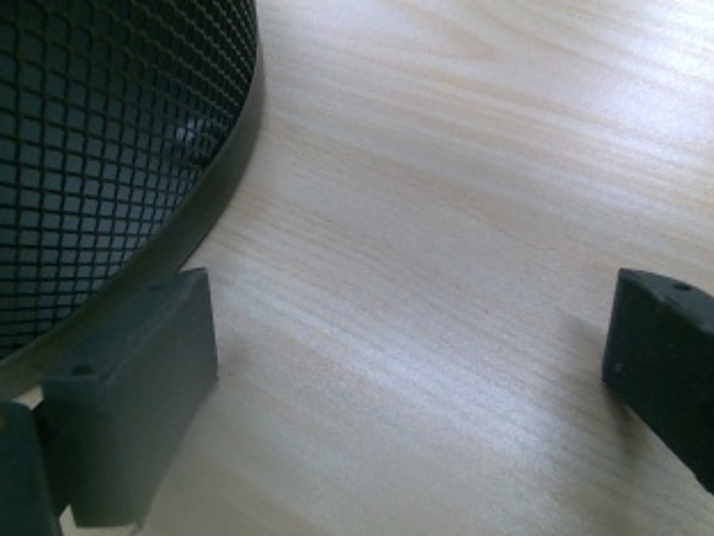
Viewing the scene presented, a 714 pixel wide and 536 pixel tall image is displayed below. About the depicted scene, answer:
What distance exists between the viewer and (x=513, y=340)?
0.360 feet

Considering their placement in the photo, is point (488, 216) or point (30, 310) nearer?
point (30, 310)

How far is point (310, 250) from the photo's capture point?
0.399 ft

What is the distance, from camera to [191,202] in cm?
11.4

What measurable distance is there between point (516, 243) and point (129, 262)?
88 mm

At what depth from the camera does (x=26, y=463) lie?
49 mm

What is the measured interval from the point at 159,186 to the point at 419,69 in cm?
8.7

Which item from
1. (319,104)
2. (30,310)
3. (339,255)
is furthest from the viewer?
(319,104)

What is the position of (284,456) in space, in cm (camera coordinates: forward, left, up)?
(10.0, 1.4, -3.8)

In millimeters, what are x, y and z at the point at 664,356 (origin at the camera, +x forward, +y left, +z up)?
(74, -46, -13)

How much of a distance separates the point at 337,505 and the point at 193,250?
6.7cm

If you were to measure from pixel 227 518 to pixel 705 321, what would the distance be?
8.7 cm

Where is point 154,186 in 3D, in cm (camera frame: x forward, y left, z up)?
(10.5, 4.3, 1.7)

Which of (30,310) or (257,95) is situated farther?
(257,95)

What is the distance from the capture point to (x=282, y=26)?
16.1 centimetres

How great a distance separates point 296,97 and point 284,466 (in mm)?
101

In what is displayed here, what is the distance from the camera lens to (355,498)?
96 millimetres

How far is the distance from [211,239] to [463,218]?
6.3cm

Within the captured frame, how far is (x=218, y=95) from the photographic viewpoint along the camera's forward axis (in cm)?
11.2

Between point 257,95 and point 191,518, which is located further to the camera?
point 257,95

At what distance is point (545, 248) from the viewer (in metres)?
0.120

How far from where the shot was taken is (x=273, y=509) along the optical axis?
95 millimetres

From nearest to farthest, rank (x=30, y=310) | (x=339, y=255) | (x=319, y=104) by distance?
(x=30, y=310) → (x=339, y=255) → (x=319, y=104)
